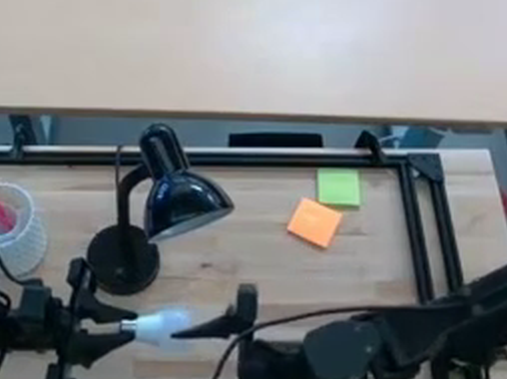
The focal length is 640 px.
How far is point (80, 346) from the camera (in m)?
0.774
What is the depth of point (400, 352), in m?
0.675
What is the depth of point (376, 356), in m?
0.664
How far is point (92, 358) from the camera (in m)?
0.808
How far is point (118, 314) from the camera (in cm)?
79.1
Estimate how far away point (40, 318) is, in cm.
74.7
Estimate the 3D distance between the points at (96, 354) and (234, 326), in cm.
19.6
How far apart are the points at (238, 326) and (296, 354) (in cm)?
6.9
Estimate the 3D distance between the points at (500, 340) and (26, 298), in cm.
64.5
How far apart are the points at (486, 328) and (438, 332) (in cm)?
25.7
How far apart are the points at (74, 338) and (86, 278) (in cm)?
10.0
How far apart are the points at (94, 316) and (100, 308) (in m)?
0.022
